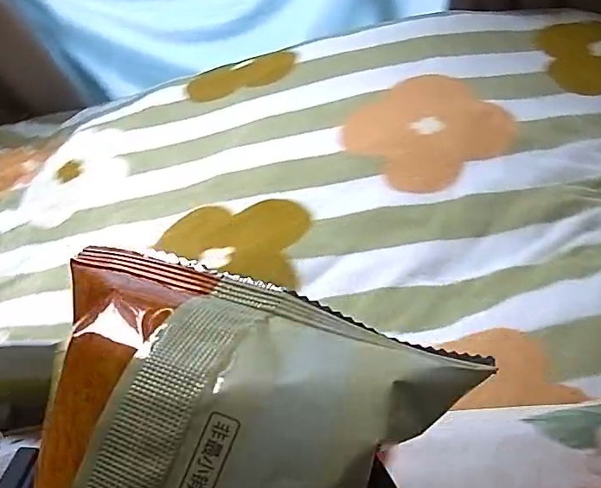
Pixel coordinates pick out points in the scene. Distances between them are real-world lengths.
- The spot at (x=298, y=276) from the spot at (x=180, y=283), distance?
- 23.6in.
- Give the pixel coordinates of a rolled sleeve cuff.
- No rolled sleeve cuff visible.
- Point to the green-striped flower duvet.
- (x=365, y=184)
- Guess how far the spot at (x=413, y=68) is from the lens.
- 36.3in.
